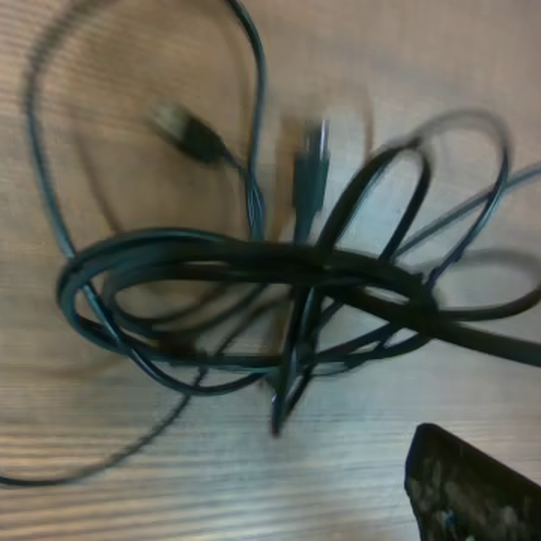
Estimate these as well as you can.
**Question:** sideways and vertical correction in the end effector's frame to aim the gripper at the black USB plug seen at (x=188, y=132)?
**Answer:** 4mm to the left and 36mm up

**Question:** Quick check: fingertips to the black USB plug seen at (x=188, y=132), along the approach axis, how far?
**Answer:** 130mm

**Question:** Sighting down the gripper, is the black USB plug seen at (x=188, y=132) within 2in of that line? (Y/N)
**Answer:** Y

